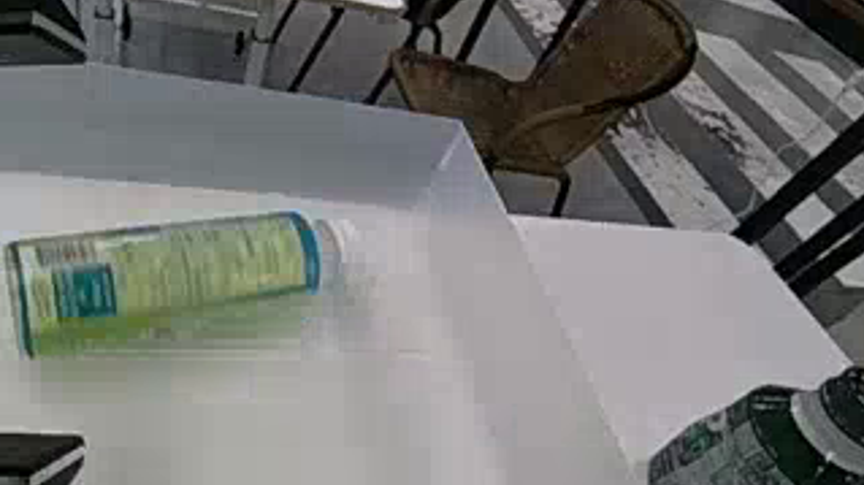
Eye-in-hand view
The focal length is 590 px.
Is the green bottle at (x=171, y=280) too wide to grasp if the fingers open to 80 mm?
no
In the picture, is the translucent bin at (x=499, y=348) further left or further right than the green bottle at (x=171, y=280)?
right
